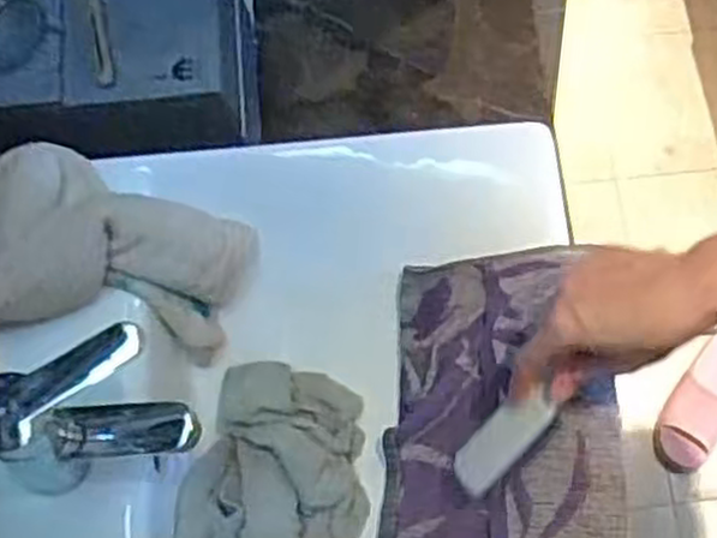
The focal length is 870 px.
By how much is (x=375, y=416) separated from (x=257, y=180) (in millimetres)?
199

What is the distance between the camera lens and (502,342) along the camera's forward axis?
61.7 cm

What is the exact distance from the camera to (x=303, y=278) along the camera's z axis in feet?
2.317

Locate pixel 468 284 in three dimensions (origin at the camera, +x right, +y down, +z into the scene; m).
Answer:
(0.082, 0.012, 0.650)

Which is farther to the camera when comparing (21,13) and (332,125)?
(332,125)

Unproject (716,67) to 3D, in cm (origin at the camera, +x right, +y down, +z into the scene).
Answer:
(59.9, -33.7, 145.7)

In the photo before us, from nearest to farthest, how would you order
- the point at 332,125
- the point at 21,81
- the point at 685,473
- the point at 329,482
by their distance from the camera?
the point at 329,482 → the point at 21,81 → the point at 332,125 → the point at 685,473

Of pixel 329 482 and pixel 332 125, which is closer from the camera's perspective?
pixel 329 482

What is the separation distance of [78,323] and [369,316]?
20.9 centimetres

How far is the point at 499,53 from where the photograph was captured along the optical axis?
847 mm

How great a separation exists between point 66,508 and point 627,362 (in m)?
0.373

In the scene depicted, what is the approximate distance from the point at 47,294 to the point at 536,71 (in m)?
0.461

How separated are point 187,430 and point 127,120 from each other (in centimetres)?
28.0

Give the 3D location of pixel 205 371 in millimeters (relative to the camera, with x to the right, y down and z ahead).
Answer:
(-114, 81, 696)

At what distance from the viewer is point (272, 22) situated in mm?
877

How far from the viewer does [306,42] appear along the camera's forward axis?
87.1 cm

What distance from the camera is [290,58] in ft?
2.821

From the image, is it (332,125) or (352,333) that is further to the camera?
(332,125)

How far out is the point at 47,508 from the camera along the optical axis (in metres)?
0.588

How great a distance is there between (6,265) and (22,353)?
0.064 metres

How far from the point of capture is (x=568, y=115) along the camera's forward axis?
4.959ft

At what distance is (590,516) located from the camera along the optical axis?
1.757 feet

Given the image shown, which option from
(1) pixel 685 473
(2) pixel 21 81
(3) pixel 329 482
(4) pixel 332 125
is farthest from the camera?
(1) pixel 685 473
